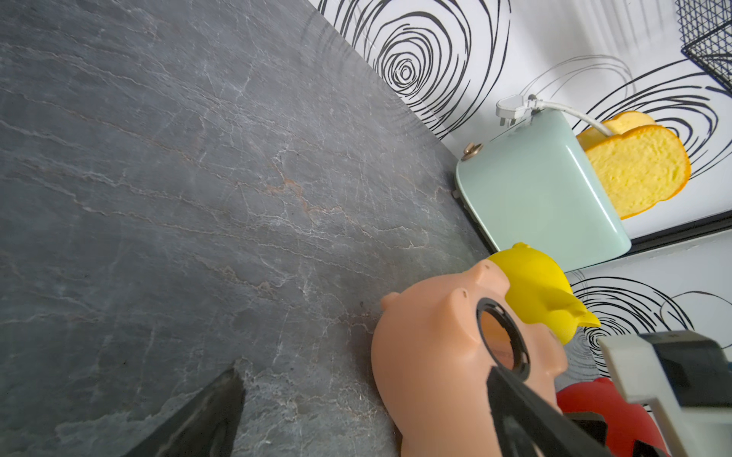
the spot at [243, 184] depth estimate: 180 mm
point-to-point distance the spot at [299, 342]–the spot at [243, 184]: 107 mm
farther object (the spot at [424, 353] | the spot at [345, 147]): The spot at [345, 147]
